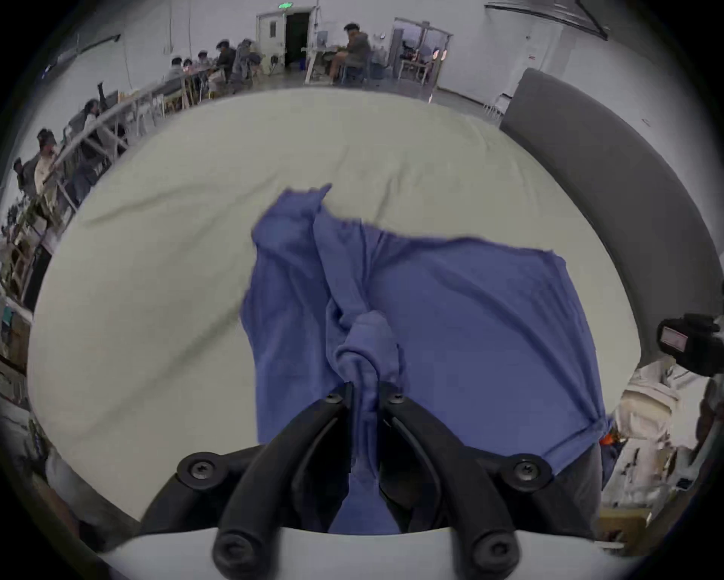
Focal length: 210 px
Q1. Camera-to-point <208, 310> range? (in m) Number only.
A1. 0.195

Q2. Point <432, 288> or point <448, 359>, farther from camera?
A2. point <432, 288>

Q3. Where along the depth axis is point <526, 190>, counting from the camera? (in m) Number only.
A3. 0.459

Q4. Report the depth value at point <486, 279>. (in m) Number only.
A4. 0.250

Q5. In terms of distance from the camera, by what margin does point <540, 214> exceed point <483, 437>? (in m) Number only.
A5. 0.242

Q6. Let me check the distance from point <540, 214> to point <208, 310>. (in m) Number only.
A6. 0.702

